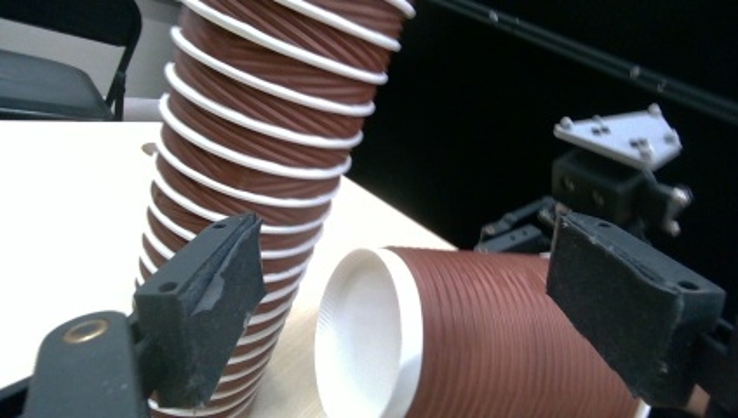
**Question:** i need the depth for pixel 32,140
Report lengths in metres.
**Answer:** 0.396

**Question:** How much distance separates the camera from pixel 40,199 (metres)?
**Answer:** 0.329

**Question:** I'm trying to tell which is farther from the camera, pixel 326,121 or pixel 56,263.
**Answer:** pixel 56,263

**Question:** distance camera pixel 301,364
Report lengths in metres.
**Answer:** 0.291

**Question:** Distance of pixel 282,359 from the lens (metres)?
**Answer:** 0.289

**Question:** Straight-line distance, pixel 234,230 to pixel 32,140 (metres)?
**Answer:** 0.458

